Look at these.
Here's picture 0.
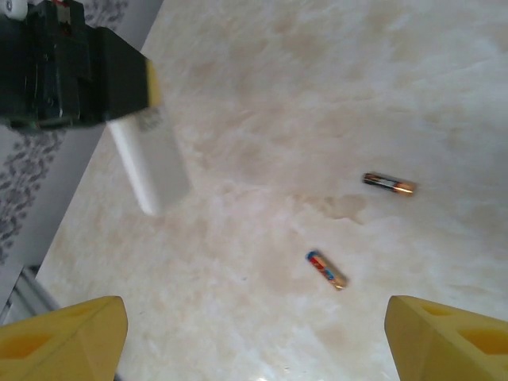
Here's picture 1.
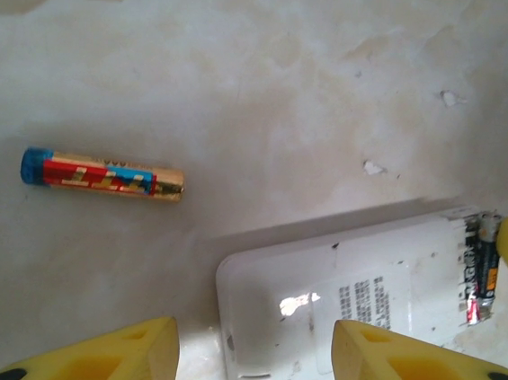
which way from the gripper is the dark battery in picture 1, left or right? right
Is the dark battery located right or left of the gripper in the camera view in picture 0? right
